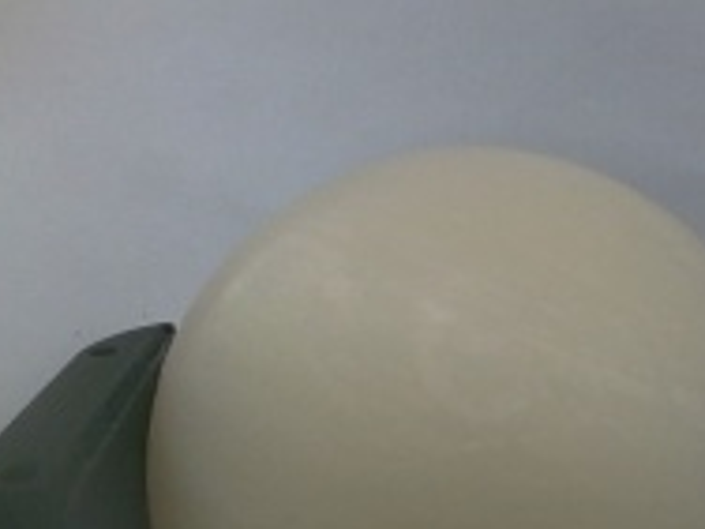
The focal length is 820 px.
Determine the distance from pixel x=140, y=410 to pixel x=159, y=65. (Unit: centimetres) 7.6cm.
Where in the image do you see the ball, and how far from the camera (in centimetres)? x=470, y=455, 6.8cm
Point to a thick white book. I can't answer that: there isn't a thick white book in the photo.
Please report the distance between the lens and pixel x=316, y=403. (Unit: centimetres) 7.2cm.
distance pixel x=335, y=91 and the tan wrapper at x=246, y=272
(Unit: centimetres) The camera can't see the tan wrapper from here.
